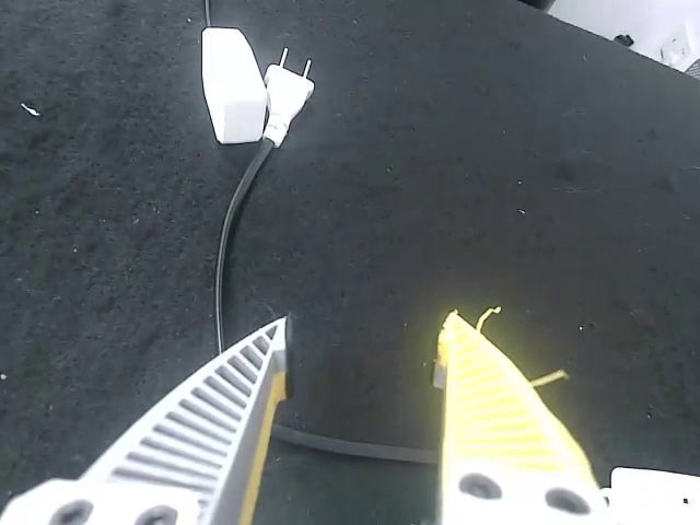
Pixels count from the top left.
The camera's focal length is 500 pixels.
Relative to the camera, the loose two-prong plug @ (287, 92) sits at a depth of 24.5 cm.
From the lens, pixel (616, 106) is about 33.5 cm away.
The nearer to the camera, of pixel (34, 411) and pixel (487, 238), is pixel (34, 411).
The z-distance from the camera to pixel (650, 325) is 24.8 cm.
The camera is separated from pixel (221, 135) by 22.2 cm.
